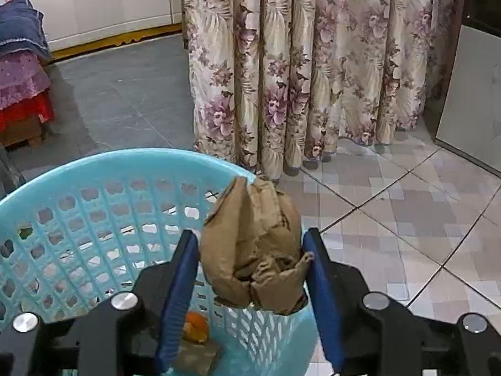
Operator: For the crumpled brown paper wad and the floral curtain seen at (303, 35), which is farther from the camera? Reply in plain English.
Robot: Between the crumpled brown paper wad and the floral curtain, the object deeper in the scene is the floral curtain.
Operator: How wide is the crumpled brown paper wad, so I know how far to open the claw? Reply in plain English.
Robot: To grasp the crumpled brown paper wad, the gripper must open about 32 mm.
